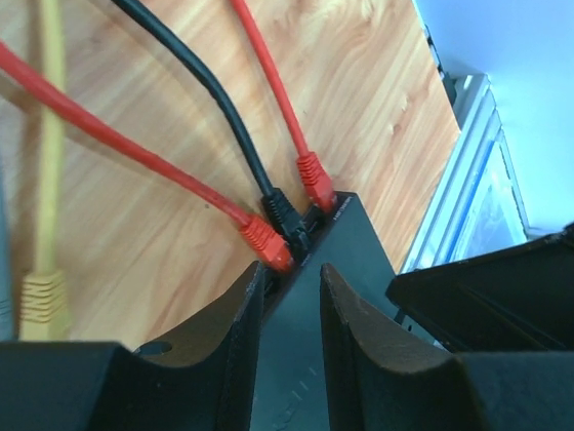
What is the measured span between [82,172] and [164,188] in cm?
3.3

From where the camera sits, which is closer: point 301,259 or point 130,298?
point 130,298

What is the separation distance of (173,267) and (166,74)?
0.267ft

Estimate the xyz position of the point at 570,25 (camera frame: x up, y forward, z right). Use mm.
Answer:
(155, 320, 231)

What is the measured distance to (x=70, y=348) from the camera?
34 mm

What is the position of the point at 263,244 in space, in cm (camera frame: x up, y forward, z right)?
(-1.4, 19.1, -1.1)

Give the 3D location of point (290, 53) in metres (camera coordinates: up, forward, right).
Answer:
(0.085, 0.211, 0.002)

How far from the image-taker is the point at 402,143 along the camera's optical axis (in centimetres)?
29.9

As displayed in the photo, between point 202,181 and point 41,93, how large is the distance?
75 millimetres

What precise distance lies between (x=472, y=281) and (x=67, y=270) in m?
0.16

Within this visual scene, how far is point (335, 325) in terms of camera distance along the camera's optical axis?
9.6 cm

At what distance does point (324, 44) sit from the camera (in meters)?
0.23

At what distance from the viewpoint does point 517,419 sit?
0.099 feet

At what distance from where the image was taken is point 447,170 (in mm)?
358

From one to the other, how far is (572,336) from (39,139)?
192 millimetres

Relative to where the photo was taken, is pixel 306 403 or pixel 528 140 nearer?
pixel 306 403

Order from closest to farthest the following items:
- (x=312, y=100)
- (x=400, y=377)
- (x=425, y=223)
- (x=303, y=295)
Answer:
(x=400, y=377) → (x=303, y=295) → (x=312, y=100) → (x=425, y=223)

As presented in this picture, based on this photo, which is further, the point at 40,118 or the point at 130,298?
the point at 130,298

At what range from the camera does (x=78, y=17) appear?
0.458 ft

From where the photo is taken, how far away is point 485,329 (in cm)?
15.5

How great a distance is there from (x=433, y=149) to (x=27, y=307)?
30.5 cm

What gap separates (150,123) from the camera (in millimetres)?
162

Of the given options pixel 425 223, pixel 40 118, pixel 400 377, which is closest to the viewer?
pixel 400 377
